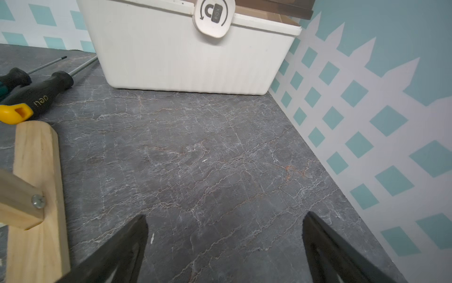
Lining up the fingers on the wooden post @ <38, 251> means moving them fourteen centimetres left and four centimetres down.
